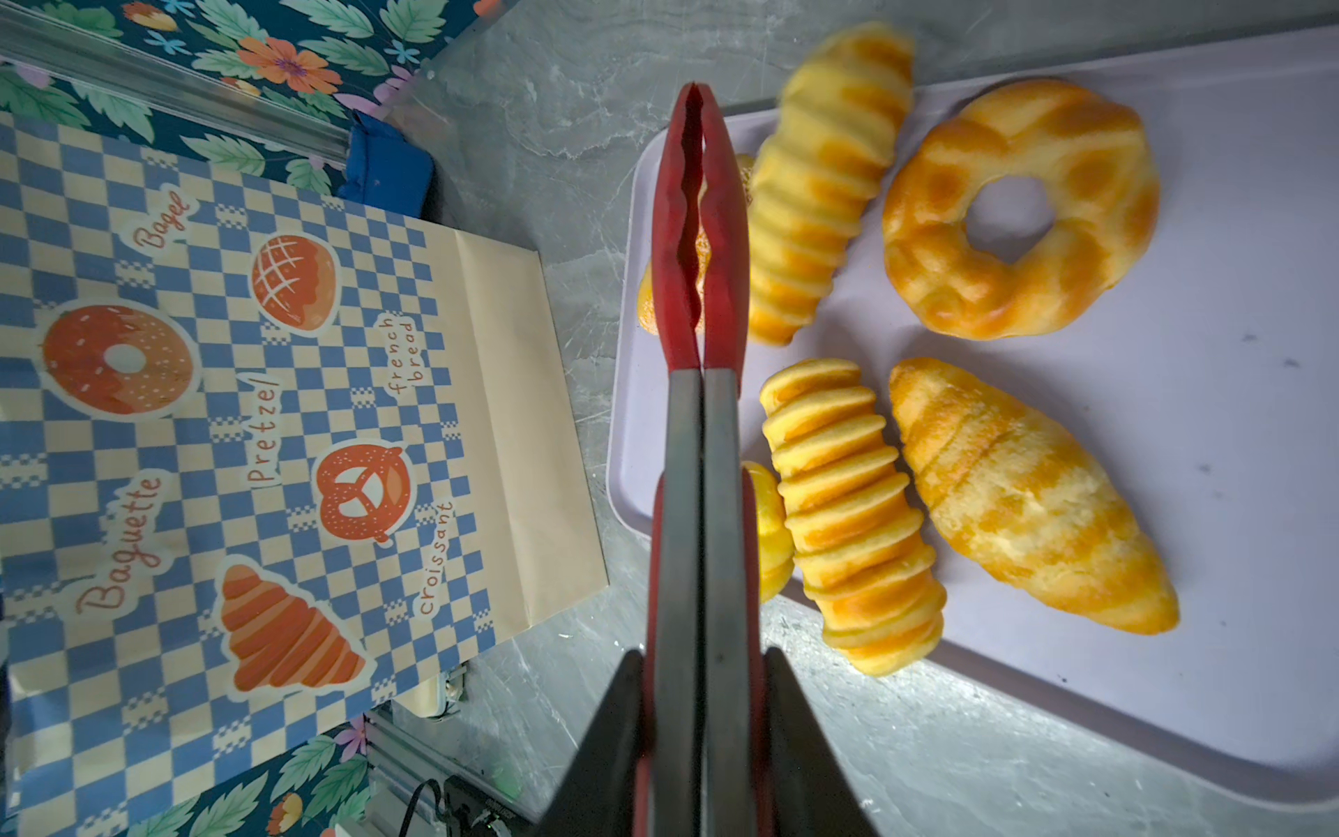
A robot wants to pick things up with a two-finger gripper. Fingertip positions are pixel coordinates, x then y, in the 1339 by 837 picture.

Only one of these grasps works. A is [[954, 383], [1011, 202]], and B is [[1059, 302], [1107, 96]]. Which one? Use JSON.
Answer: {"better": "A", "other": "finger_hits_object"}

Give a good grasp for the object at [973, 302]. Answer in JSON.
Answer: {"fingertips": [[854, 265], [1027, 211]]}

